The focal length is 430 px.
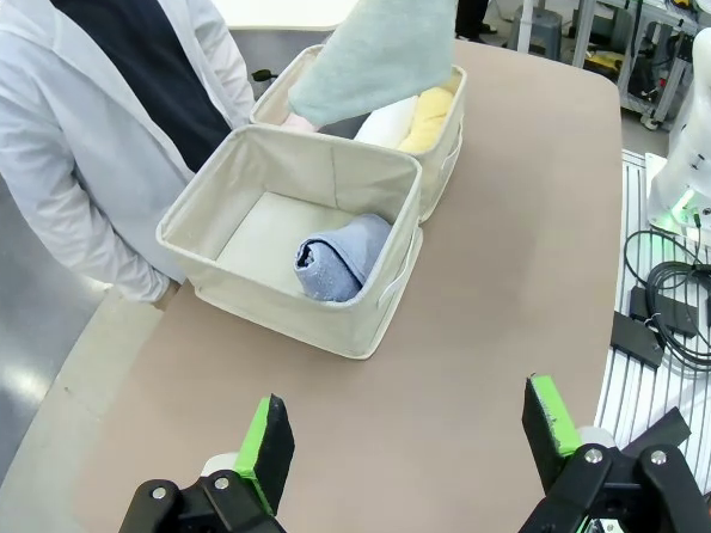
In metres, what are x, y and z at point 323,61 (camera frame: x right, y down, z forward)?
(-0.032, -0.199, 0.388)

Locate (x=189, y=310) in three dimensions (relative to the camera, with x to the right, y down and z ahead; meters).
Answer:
(-0.238, 0.062, 0.588)

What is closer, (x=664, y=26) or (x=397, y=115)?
(x=397, y=115)

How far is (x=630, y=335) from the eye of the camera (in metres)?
0.626

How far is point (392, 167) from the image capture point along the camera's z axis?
1.753 ft

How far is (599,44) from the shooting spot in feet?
7.178

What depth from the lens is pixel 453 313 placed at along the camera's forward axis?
0.547 m

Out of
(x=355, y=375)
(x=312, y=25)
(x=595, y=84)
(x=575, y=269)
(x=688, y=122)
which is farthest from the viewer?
(x=312, y=25)

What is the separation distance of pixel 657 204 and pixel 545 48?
1783 millimetres

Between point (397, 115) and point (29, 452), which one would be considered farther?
point (29, 452)

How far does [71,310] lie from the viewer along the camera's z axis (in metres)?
1.663

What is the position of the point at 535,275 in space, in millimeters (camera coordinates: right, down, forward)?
(249, 12, 564)

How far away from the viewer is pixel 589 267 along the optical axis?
0.562 m

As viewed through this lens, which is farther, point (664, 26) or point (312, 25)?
point (664, 26)

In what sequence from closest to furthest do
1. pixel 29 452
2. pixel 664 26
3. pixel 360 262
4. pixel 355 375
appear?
pixel 360 262 < pixel 355 375 < pixel 29 452 < pixel 664 26

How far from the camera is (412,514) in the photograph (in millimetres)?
418

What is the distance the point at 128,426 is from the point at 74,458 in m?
1.198

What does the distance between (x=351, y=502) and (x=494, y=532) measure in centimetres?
16.3

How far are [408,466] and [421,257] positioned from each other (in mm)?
282

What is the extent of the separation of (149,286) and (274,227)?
316 millimetres

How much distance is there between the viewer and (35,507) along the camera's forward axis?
1.164 metres

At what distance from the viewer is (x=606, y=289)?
0.540 m

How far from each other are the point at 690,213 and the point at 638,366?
369mm
